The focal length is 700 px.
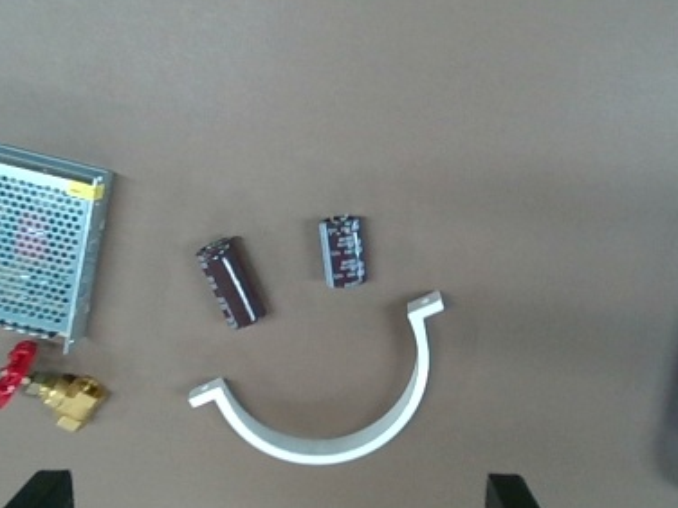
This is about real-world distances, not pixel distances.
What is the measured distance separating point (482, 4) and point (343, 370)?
11.00 inches

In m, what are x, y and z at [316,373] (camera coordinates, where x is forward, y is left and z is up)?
(0.531, 0.017, -0.091)

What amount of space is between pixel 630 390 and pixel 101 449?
0.410 meters

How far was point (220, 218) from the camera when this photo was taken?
0.506m

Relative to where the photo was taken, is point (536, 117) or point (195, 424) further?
point (195, 424)

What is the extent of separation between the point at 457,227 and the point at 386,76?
0.118m

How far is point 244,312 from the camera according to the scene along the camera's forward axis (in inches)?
19.56

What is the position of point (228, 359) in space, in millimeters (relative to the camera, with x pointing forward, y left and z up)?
(529, 84, -80)

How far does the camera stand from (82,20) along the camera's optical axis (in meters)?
0.475

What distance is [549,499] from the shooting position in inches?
21.75

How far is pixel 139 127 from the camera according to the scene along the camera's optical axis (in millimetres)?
491

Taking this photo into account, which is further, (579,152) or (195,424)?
(195,424)

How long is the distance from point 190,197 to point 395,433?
228 millimetres

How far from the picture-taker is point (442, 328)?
522mm

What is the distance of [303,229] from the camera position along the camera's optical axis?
507mm

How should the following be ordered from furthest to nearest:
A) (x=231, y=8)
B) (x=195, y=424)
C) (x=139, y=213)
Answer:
(x=195, y=424) → (x=139, y=213) → (x=231, y=8)

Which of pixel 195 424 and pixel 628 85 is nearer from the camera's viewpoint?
pixel 628 85

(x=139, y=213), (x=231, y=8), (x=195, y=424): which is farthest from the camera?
(x=195, y=424)

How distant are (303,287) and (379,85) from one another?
0.508 feet

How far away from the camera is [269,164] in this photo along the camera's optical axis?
1.630 feet

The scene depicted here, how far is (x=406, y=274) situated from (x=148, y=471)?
10.10 inches

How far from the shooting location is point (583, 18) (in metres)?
0.473

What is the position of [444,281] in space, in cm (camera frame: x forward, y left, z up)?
(51.4, -7.7, -2.0)
